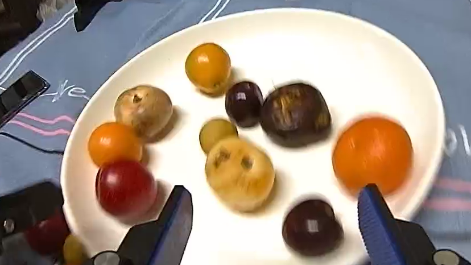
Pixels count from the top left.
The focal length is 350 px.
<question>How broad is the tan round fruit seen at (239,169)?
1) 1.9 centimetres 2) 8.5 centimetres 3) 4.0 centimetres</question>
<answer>3</answer>
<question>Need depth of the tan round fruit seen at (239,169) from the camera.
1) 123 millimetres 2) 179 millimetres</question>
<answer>2</answer>
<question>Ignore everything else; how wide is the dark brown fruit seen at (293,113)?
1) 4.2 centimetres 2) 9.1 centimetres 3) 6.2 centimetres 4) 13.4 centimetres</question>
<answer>1</answer>
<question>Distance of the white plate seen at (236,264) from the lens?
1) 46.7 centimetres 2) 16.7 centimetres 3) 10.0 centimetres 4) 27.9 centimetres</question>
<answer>2</answer>
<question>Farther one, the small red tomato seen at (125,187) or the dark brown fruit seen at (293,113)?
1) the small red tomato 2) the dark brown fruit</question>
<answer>2</answer>
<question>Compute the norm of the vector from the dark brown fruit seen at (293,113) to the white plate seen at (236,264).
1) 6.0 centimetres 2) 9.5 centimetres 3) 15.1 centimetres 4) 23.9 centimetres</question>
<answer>2</answer>
